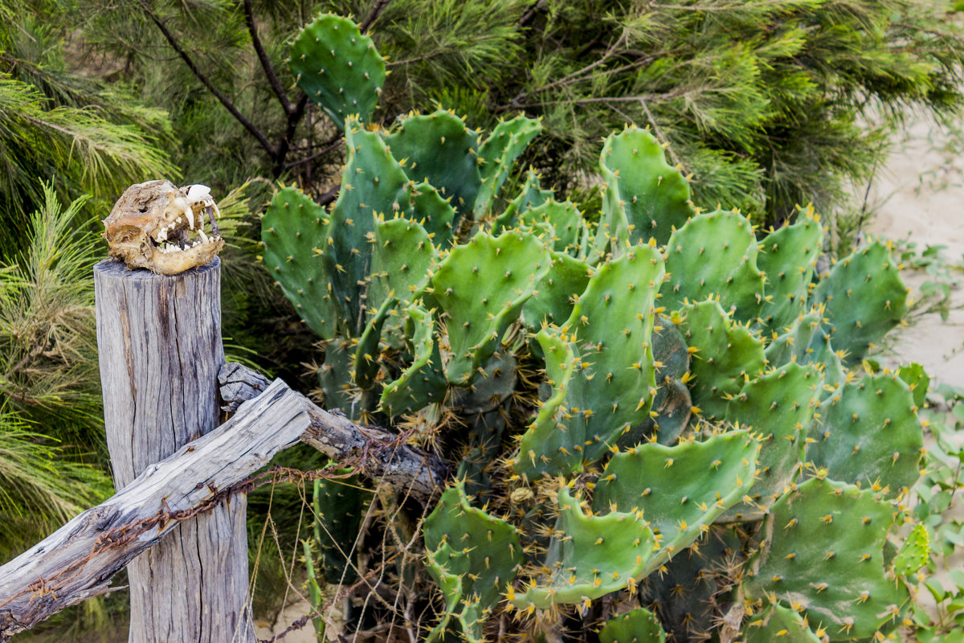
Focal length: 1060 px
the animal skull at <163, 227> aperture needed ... 0.102 m
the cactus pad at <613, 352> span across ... 0.109 m
